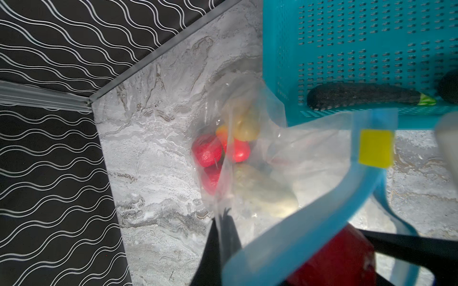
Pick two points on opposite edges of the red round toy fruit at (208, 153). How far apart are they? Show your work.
Physical size: about 7.0 cm
Endpoints: (200, 135), (214, 164)
Size in the image = sqrt((214 - 200)^2 + (164 - 135)^2) = 32 px
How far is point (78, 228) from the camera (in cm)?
41.3
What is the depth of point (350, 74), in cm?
26.7
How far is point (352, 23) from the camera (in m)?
0.266
